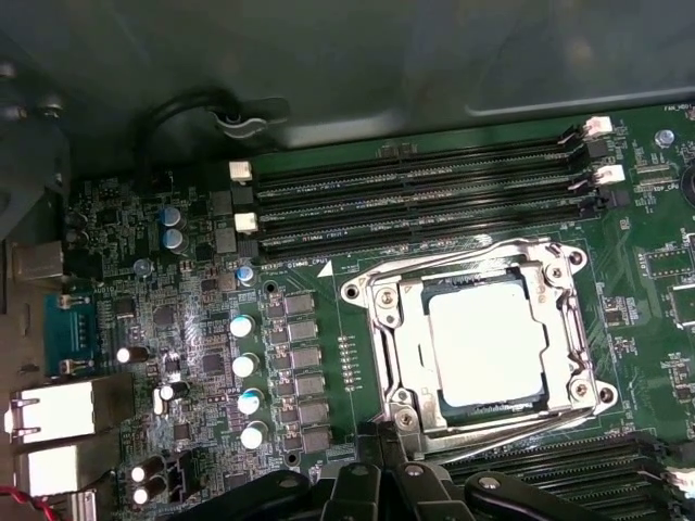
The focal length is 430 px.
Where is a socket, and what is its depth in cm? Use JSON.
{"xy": [364, 294], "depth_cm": 17.2}
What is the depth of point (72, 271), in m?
0.15
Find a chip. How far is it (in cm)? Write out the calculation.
Location: (485, 345)
Opposite edges: (479, 284), (500, 402)
Apparent size = sqrt((500 - 479)^2 + (402 - 284)^2) = 120 px
True size: about 4.5 cm
Distance = focal length * true size / apparent size = 430 * 4.5 / 120 = 16.1 cm
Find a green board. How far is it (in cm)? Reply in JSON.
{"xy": [164, 315], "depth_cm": 16.9}
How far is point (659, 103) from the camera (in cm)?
19.0
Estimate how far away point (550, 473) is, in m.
0.16
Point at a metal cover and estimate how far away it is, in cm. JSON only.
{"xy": [407, 364], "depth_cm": 16.5}
